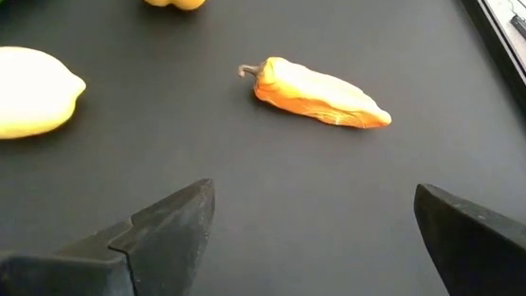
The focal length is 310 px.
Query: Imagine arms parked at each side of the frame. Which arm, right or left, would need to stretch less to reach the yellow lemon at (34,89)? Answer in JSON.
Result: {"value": "left"}
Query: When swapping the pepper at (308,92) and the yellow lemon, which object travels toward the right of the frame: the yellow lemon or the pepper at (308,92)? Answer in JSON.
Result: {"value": "the yellow lemon"}
